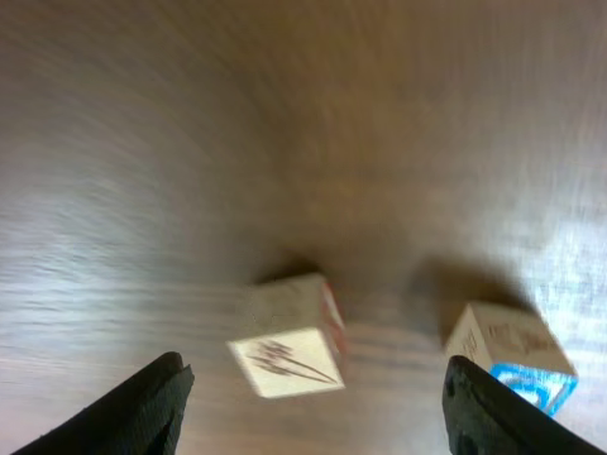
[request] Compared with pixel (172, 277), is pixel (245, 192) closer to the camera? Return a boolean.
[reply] true
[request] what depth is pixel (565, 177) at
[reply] approximately 0.126 m
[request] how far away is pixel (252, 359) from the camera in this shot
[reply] approximately 0.136 m
